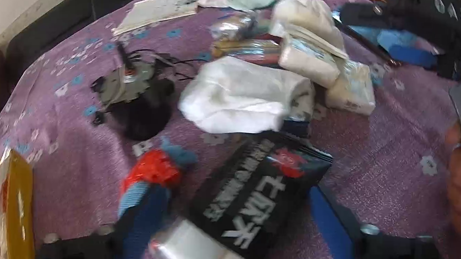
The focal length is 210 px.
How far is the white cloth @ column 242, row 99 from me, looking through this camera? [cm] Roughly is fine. Looks like 15 centimetres.
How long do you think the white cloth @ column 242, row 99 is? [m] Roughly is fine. Roughly 0.11 metres at its longest.
